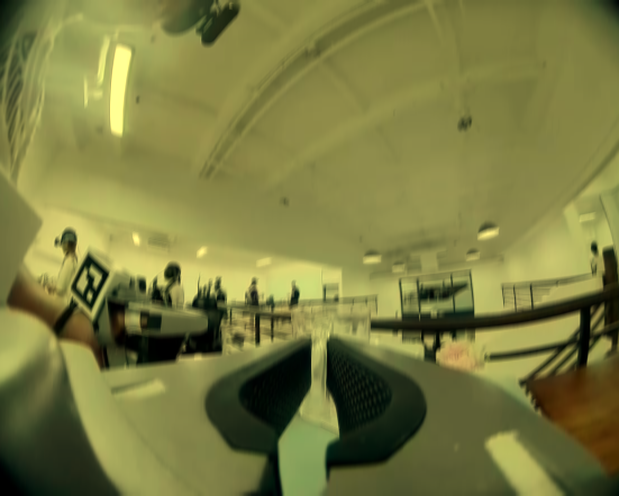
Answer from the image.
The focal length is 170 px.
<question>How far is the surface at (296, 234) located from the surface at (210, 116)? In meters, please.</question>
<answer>Around 3.2 m</answer>
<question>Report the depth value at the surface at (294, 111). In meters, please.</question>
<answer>Around 2.1 m</answer>
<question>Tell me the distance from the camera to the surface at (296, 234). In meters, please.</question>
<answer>Around 4.5 m</answer>
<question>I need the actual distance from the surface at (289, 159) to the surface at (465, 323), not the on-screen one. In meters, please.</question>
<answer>Around 3.4 m</answer>
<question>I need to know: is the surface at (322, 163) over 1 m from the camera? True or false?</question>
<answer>True</answer>
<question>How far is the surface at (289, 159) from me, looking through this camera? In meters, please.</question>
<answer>Around 3.0 m</answer>
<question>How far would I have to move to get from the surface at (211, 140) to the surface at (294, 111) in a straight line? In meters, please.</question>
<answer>Around 1.3 m</answer>
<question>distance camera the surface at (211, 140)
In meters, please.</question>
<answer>Around 2.2 m</answer>
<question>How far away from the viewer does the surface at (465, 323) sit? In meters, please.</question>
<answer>Around 0.6 m</answer>
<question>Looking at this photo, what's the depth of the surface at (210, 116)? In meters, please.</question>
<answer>Around 1.9 m</answer>
